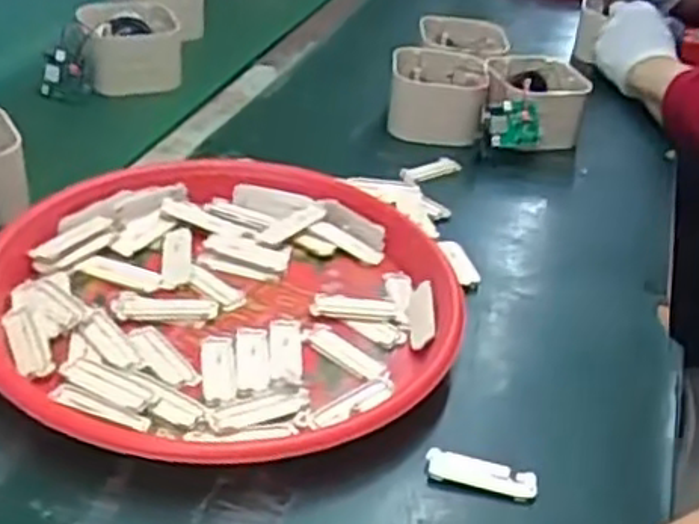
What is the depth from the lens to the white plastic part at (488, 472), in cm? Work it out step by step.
Edges: (425, 462), (538, 490)
Real size parallel to the image plane ≈ 6.3 cm
Size in the image = √((538 - 425)² + (490 - 462)²) = 116 px
Focal length ≈ 900 px
Depth = focal length × real size / size in the image = 900 × 6.3 / 116 = 48.9 cm
